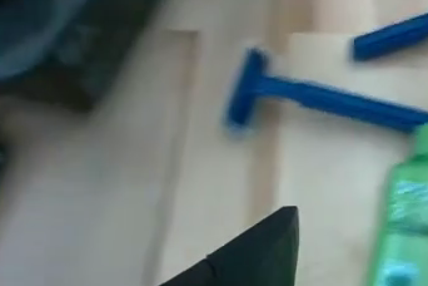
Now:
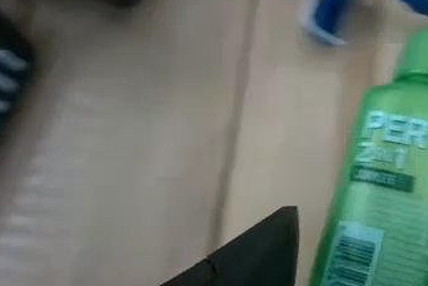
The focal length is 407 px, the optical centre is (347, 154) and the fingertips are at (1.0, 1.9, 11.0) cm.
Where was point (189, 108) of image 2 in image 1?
[132, 187]
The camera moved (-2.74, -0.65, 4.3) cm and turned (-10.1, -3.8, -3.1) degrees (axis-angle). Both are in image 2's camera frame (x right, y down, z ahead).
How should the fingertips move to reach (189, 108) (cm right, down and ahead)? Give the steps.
Match in image 1: (132, 187)
Lens distortion: small
Without the rotation = (132, 187) rotated by (10.1, 3.8, 3.1) degrees = (165, 105)
Parallax in x = 165 - 189 = -24 px
Pixels from centre = 165 - 347 = -182 px
Depth = (focal length * move right - pixels from centre * move ahead) / parallax = (407 * (-2.74) - (-182) * 4.3) / (-24) = (-1115.18 - (-782.6)) / (-24) = -332.58 / (-24) = 13.9 cm
Right of the camera = (x - centre x) * depth / focal length = (189 - 347) * 13.9 / 407 = -5.4 cm
Down from the camera = (y - centre y) * depth / focal length = (108 - 154) * 13.9 / 407 = -1.6 cm
From the fingertips = (right, down, depth) - fingertips = (-5.4, -1.6, 13.9) - (1.0, 1.9, 11.0) = (-6.4, -3.5, 2.9) cm
Is that point where the fingertips would close? no
